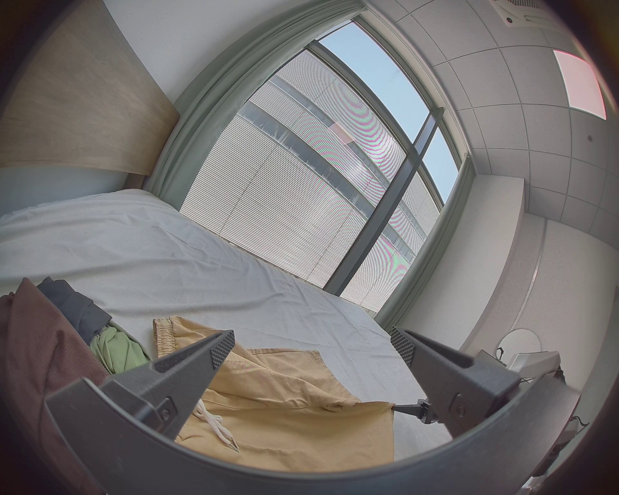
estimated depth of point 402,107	1.32 meters
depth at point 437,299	1.62 meters
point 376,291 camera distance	1.70 meters
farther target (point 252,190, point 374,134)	point 374,134
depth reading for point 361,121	1.21 meters
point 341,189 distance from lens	1.33 meters
